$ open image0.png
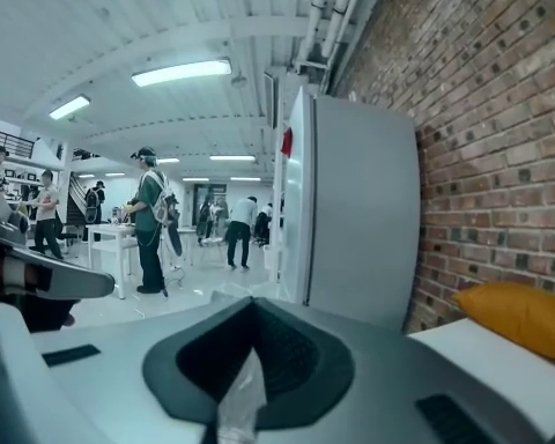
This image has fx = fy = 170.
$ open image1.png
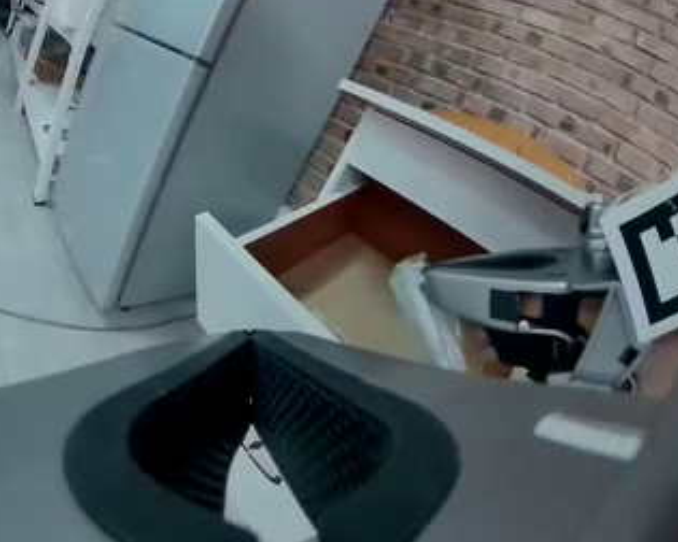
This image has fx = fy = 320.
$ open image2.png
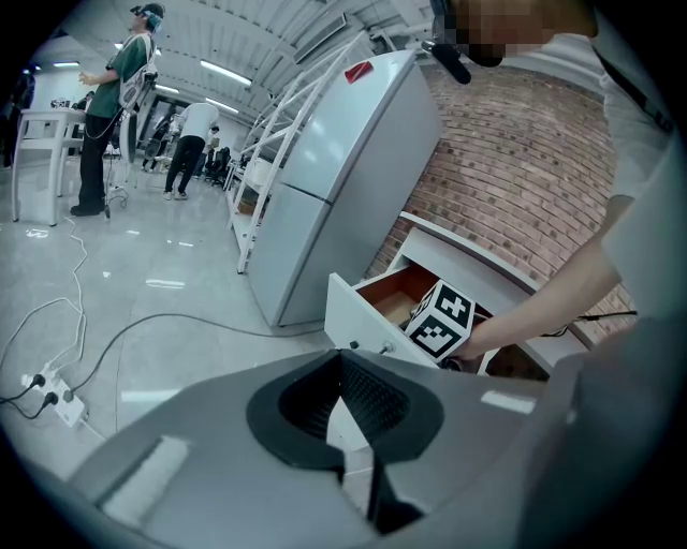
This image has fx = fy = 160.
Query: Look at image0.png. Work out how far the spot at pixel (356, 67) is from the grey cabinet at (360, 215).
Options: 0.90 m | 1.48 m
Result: 1.48 m
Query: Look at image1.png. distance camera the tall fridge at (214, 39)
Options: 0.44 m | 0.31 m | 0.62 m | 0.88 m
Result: 0.44 m
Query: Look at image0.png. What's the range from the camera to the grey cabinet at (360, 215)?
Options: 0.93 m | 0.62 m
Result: 0.62 m
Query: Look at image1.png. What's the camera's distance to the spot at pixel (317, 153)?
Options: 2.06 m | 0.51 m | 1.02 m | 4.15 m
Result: 1.02 m
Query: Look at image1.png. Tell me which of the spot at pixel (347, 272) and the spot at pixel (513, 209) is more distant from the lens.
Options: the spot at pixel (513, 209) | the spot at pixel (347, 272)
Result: the spot at pixel (347, 272)
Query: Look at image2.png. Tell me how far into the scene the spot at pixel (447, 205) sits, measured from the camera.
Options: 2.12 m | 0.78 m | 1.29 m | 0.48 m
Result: 0.78 m
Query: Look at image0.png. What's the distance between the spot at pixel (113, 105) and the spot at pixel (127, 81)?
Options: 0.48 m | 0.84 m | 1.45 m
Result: 0.84 m
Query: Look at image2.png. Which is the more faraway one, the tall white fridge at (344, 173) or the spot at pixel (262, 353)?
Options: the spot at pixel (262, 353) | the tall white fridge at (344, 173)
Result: the spot at pixel (262, 353)
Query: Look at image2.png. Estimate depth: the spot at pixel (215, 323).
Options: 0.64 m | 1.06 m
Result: 0.64 m
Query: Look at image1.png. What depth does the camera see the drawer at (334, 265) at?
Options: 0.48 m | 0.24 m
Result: 0.48 m
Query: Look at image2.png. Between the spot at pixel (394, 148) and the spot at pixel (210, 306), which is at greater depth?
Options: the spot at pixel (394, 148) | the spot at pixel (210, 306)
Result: the spot at pixel (210, 306)
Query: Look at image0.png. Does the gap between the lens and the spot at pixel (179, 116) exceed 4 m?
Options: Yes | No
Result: No
